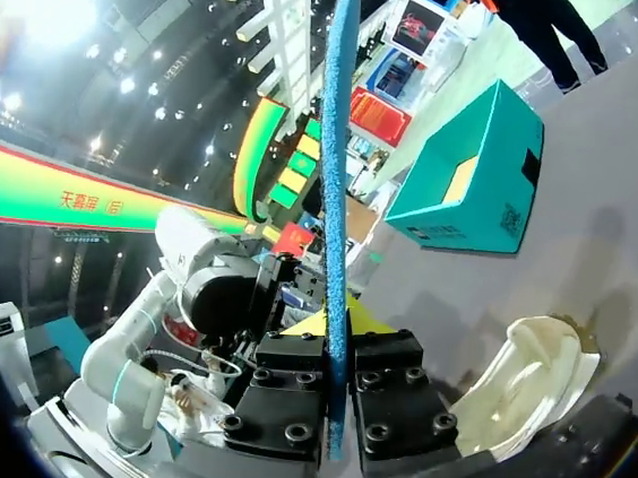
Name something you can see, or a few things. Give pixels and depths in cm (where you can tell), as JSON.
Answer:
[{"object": "insole", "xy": [336, 189], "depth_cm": 7.0}, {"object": "shoe", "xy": [526, 387]}]

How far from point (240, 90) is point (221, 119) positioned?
1027mm

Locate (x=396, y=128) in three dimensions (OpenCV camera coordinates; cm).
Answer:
(232.8, -337.7, 649.3)

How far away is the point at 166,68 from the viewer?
3.62 m

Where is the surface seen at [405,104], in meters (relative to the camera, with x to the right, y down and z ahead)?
(2.573, -4.075, 6.113)

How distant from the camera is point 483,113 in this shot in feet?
1.26

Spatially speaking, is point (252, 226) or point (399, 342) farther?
point (252, 226)

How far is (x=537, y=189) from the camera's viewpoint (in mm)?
272

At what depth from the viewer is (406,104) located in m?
6.09

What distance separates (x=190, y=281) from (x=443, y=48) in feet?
22.27

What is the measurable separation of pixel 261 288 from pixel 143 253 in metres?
7.42

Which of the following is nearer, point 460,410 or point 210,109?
point 460,410

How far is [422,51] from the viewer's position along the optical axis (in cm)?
463.1

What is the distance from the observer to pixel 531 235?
10.23 inches

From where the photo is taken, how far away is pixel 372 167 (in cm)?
716.5

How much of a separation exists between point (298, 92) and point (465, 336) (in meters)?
8.83

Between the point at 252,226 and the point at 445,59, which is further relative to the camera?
the point at 252,226

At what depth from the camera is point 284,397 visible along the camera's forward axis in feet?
0.21
